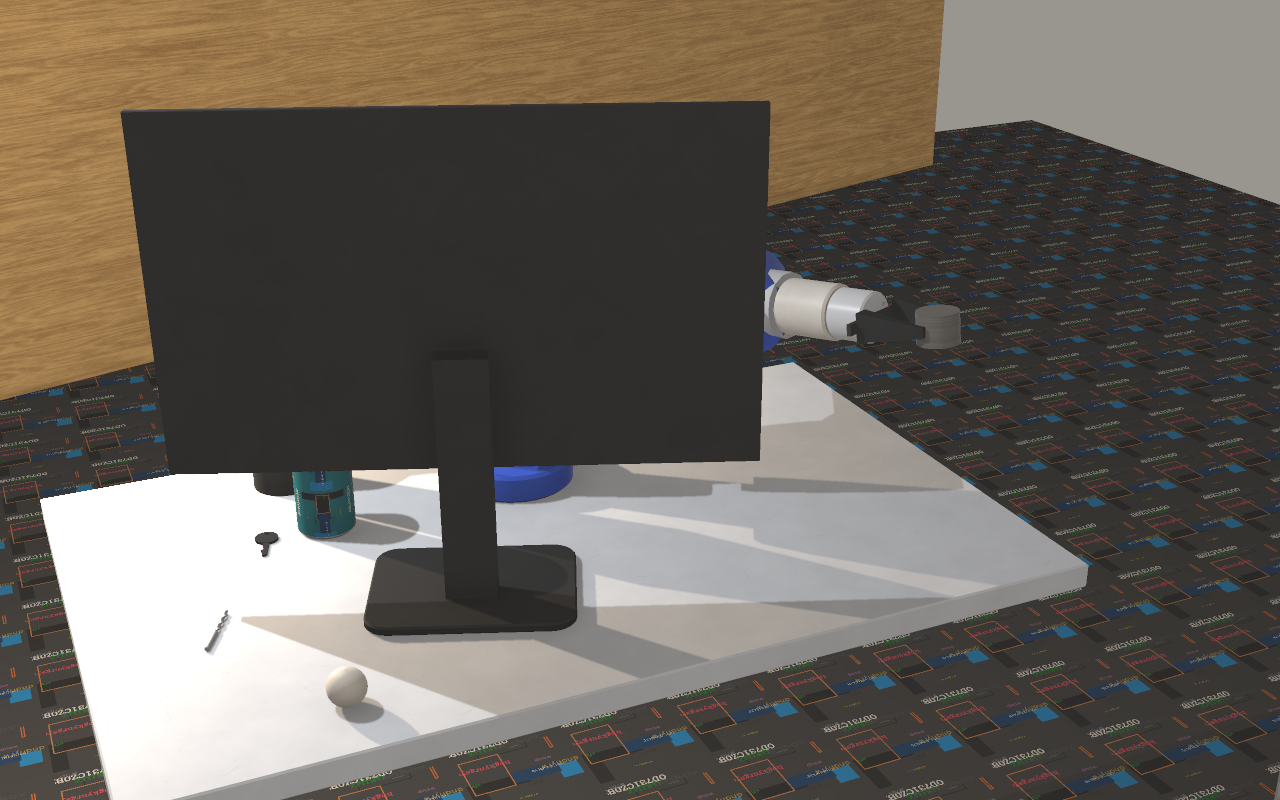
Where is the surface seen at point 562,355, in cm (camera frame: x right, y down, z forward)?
(-7.8, -4.5, 157.7)

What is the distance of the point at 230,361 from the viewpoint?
1563 mm

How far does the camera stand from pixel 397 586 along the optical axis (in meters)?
1.677

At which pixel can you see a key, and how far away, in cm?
(266, 541), 178.3 cm

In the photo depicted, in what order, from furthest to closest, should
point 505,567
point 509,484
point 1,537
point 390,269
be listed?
point 1,537
point 509,484
point 505,567
point 390,269

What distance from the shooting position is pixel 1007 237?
5.911m

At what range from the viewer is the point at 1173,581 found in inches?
140.29

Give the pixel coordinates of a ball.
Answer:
(346, 686)

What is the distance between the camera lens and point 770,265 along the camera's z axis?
1998mm

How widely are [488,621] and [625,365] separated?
29.8cm

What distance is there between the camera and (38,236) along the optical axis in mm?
4454

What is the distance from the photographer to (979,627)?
3.386 m

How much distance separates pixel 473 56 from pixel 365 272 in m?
3.808

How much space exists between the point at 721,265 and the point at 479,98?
3.863 meters

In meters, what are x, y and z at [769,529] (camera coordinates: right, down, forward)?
(0.149, 0.149, 1.812)

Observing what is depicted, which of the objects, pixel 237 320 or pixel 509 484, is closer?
pixel 237 320

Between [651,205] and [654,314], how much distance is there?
0.368 feet

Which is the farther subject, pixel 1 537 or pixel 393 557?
pixel 1 537

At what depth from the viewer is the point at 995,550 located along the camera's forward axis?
1.765 metres
